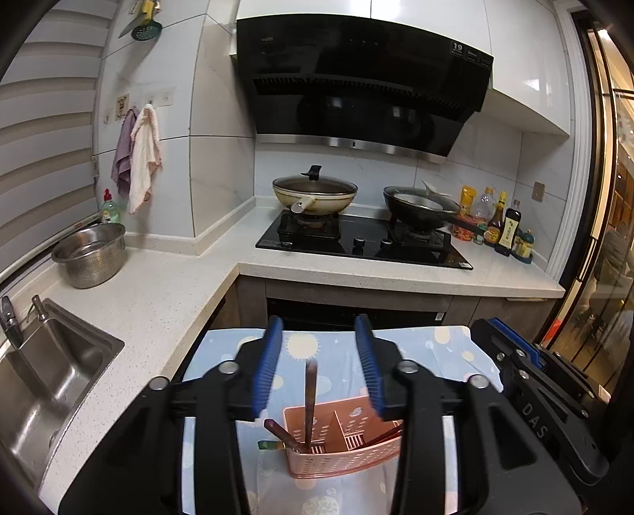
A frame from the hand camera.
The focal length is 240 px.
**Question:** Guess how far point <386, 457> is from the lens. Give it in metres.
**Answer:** The distance between the lens and point <386, 457> is 0.261m.

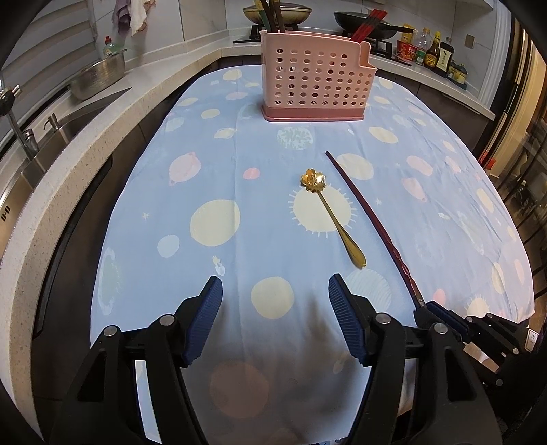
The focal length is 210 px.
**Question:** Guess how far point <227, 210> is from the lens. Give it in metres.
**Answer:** The distance between the lens and point <227, 210> is 0.208m.

